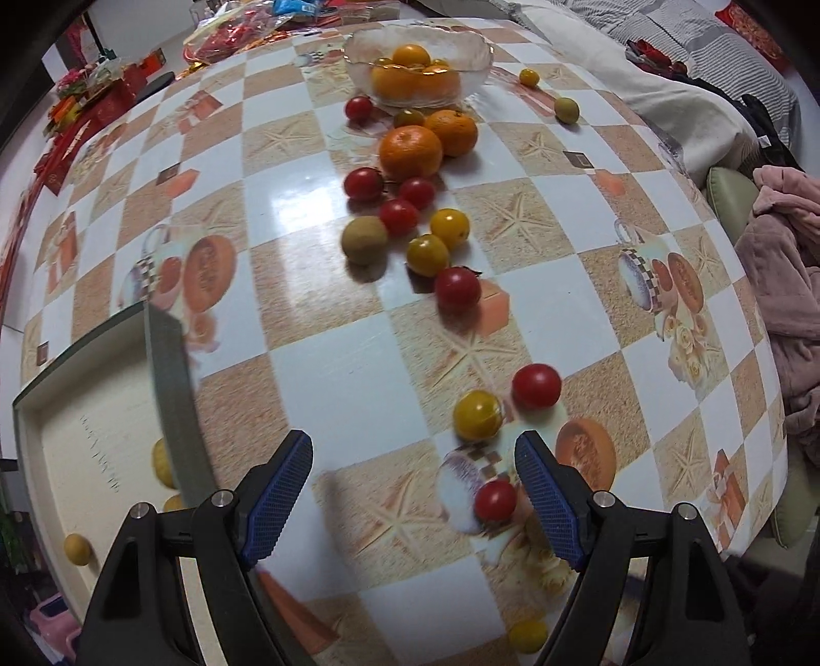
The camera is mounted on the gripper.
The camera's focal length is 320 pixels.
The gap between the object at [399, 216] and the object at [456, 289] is 31 millimetres.
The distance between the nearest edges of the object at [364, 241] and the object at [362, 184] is 22 millimetres.
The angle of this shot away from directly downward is 17°.
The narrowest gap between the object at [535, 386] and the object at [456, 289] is 37 millimetres.
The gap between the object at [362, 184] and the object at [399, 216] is 13 millimetres.
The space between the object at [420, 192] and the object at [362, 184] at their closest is 10 millimetres.
